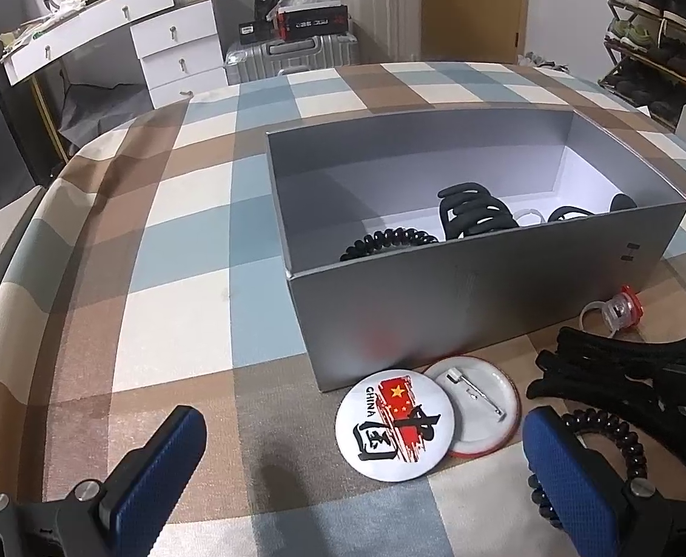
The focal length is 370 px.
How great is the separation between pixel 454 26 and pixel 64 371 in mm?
2277

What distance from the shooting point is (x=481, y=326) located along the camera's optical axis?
134mm

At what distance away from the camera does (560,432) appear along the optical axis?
3.24 inches

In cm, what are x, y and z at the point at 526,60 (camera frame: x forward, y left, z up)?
(167.5, -101.5, 126.9)

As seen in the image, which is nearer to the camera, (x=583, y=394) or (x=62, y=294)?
(x=583, y=394)

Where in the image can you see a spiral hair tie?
(387, 243)

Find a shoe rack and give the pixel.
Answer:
(666, 31)

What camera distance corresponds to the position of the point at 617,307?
135 millimetres

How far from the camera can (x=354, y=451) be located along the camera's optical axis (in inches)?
4.65

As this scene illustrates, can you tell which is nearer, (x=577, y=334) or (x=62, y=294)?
(x=577, y=334)

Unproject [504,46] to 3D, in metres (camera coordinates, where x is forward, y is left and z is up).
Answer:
(1.819, -0.962, 1.455)

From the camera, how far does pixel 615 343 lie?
0.421 feet

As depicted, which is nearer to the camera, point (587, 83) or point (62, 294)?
point (62, 294)

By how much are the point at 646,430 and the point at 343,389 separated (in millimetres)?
132

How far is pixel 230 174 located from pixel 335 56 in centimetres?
113.2

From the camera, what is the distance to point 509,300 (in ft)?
0.414

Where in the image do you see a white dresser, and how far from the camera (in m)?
(169, 49), 1.162 m

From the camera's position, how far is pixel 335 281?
0.323ft

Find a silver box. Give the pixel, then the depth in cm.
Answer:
[484, 303], 12.3 cm

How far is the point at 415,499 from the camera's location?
10.8 cm

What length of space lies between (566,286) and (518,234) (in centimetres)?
5.0
